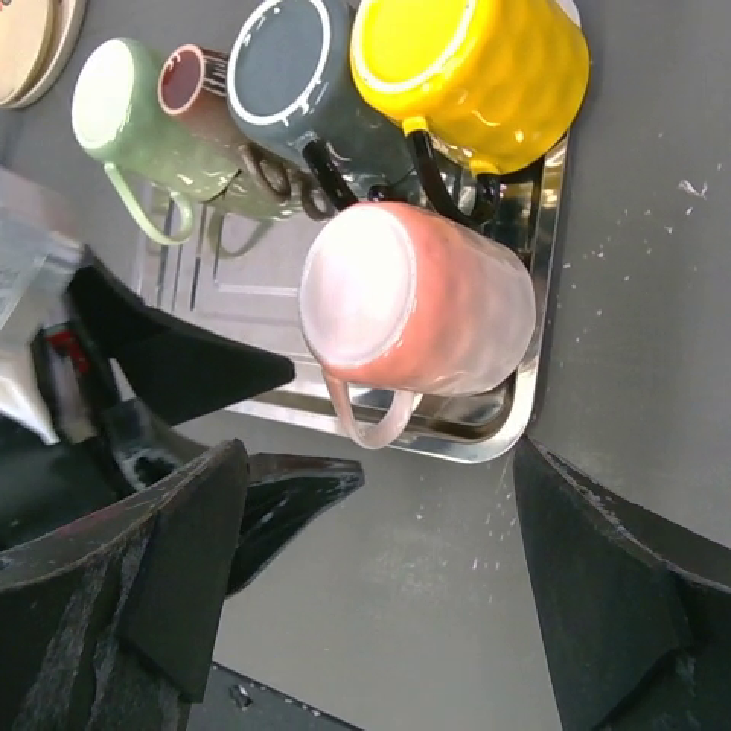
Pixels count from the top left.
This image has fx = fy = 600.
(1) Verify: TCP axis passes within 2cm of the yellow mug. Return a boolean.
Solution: false
